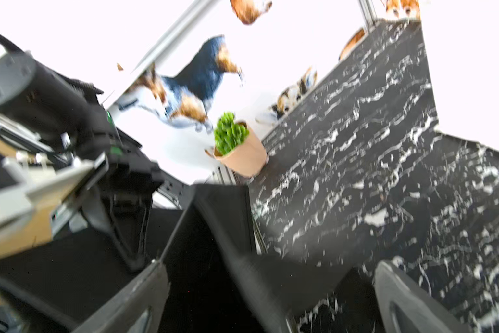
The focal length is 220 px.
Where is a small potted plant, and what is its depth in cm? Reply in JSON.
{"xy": [239, 149], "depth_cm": 60.4}
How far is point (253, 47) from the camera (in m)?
0.719
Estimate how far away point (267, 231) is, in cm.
53.0
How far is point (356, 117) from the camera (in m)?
0.575
